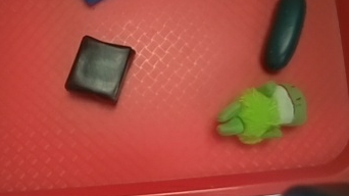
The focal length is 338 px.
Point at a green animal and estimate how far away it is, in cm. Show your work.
Location: (262, 113)
Edges: (217, 130), (305, 98)
Span in the image = √((305 - 217)² + (130 - 98)²) = 94 px
Physical span ≈ 7.3 cm
Depth = focal length × physical span / span in the image = 338 × 7.3 / 94 = 26.2 cm
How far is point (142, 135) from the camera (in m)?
0.286
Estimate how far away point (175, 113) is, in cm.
28.8
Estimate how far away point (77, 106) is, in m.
0.286
